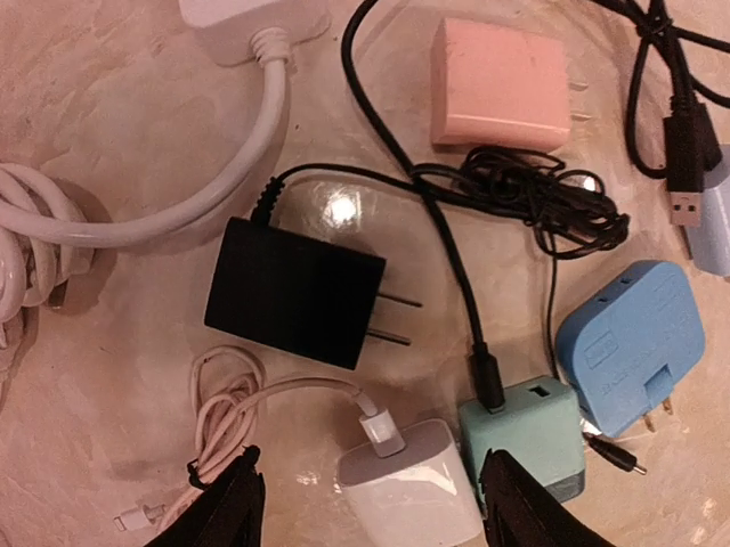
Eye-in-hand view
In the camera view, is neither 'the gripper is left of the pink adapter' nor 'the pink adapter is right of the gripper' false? Yes
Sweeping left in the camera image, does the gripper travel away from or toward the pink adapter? Away from
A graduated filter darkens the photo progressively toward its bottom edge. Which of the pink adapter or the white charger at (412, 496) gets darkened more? The white charger
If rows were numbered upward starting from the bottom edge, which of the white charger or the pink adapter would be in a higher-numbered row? The pink adapter
